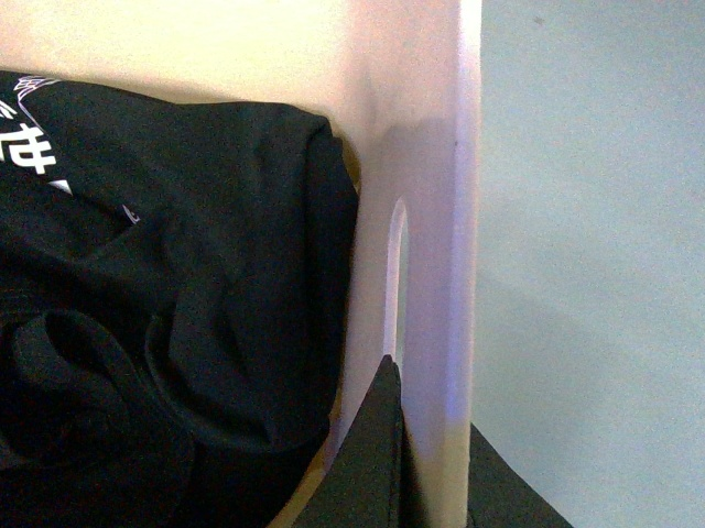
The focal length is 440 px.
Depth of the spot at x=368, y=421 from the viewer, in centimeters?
approx. 7.6 centimeters
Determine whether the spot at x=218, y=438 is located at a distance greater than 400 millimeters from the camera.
no
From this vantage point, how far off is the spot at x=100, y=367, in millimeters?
approx. 209 millimeters
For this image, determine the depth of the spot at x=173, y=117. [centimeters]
approx. 20.9 centimeters
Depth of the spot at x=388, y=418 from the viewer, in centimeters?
approx. 7.7 centimeters
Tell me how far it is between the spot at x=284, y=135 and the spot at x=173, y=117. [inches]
approx. 2.2 inches
